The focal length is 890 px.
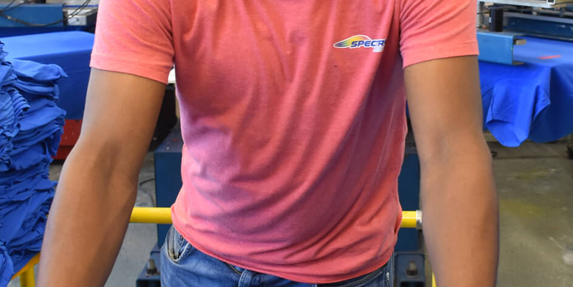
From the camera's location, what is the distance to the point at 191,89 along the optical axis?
44.4 inches

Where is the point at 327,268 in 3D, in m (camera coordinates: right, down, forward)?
(0.06, 0.17, 1.24)

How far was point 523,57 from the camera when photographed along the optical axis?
105 inches

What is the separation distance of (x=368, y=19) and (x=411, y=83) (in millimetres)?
110

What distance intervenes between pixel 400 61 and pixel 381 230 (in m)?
0.26

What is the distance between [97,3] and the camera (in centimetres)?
336

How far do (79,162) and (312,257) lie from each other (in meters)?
0.39

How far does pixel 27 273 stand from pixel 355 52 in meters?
1.34

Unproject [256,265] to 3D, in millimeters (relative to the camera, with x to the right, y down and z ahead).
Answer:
(-40, 171, 1252)

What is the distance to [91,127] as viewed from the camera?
99 cm

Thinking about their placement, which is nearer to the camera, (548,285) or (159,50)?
(159,50)

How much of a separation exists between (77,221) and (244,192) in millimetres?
301

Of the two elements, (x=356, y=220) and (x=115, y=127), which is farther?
(x=356, y=220)

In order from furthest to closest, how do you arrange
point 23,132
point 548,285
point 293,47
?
point 548,285 > point 23,132 > point 293,47

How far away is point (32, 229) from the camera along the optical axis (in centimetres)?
190

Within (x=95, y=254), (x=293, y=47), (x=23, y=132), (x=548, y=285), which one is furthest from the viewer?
(x=548, y=285)

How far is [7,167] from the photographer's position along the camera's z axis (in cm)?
181

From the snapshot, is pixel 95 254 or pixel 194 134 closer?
pixel 95 254

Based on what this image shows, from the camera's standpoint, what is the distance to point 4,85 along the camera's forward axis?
1.81m

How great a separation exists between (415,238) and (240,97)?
1741mm

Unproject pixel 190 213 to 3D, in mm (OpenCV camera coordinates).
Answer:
(-137, 101, 1300)

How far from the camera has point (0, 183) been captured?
1.80 meters

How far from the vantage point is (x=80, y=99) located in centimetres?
283
